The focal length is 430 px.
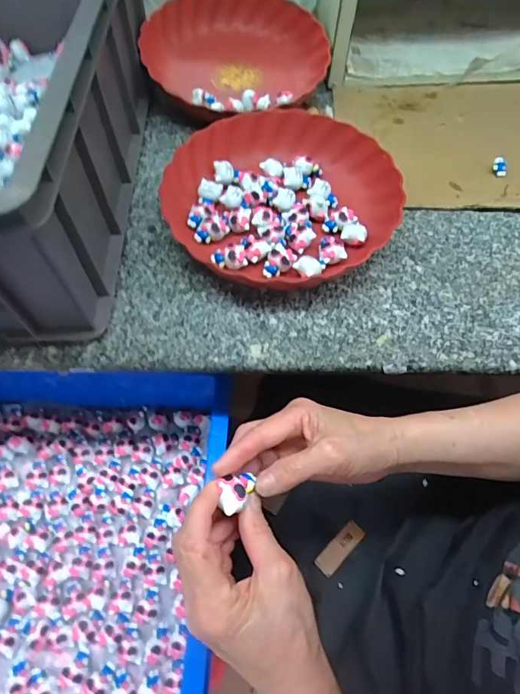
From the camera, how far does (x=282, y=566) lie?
10.85 inches

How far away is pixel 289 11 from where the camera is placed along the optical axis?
62.0 centimetres

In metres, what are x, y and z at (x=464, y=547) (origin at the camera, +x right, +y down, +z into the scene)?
(0.186, 0.182, 0.391)

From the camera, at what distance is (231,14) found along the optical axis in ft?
2.152

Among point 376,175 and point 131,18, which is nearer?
point 376,175

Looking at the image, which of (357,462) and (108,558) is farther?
(108,558)

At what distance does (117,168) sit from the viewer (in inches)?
18.76

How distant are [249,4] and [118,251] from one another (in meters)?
0.488

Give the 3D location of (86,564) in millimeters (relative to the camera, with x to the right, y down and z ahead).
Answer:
(-193, 242, 489)

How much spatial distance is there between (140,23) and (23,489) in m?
0.621

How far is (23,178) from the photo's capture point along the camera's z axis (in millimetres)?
259

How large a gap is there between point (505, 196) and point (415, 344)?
234 millimetres

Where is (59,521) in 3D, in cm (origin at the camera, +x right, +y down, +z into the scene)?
(-23.5, 20.5, 51.6)

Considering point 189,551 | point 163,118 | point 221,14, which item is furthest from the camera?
point 221,14

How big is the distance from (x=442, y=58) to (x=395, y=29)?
0.512ft

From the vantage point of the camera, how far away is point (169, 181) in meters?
0.457

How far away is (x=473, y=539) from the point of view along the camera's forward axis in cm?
38.8

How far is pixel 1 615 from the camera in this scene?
18.51 inches

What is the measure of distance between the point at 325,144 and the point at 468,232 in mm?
190

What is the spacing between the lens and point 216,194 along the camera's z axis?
480 millimetres

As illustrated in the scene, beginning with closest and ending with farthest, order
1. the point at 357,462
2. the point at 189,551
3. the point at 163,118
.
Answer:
the point at 189,551 < the point at 357,462 < the point at 163,118

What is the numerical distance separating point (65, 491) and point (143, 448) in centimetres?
10.3

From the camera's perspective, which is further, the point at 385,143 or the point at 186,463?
the point at 385,143
